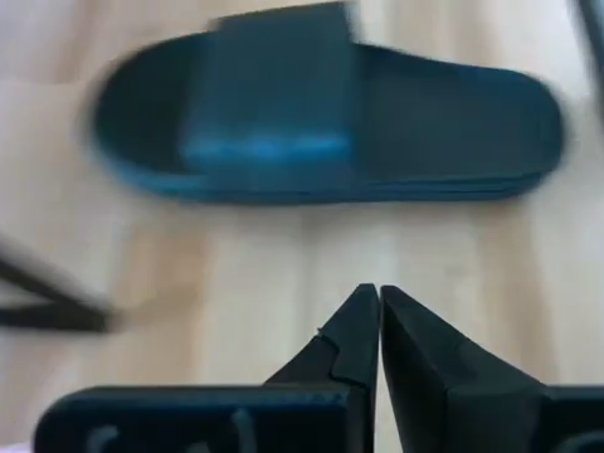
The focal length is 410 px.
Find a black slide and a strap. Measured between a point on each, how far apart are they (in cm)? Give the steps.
Black slide: pixel (261, 112), depth ≈ 16.3 cm
Strap: pixel (267, 139), depth ≈ 16.0 cm
Gap in the image plane ≈ 1.2 cm
Depth gap = 16.3 - 16.0 = 0.3 cm
Distance = √(gap in the image plane² + depth gap²) = √(1.2² + 0.3²) = 1.2 cm
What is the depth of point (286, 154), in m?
0.161
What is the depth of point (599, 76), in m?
0.274
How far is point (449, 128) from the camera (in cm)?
20.3
